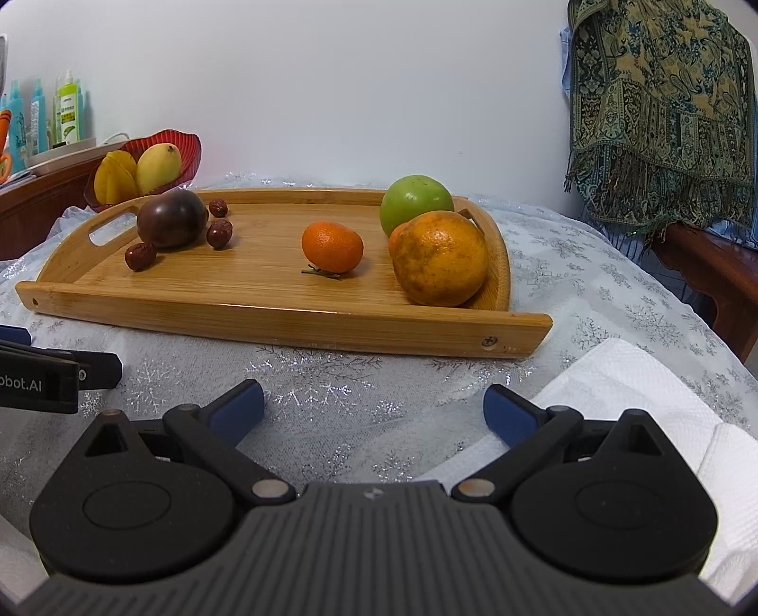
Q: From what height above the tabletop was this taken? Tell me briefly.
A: It's 121 millimetres up.
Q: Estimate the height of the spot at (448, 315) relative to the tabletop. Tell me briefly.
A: It's 29 millimetres up.
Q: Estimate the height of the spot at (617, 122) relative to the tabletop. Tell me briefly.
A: It's 153 millimetres up.
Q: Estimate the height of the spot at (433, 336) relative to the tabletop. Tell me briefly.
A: It's 18 millimetres up.
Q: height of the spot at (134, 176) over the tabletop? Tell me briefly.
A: It's 43 millimetres up.
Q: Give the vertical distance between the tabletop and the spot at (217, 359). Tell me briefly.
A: It's 0 millimetres up.
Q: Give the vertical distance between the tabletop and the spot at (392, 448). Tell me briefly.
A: It's 0 millimetres up.
